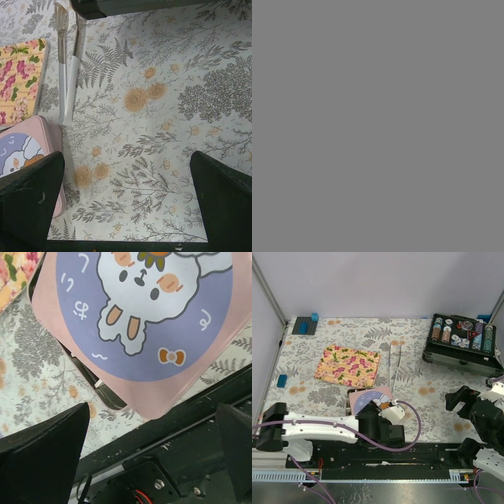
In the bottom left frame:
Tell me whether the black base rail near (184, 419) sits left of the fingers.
no
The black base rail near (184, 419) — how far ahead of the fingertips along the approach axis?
approximately 6.8cm
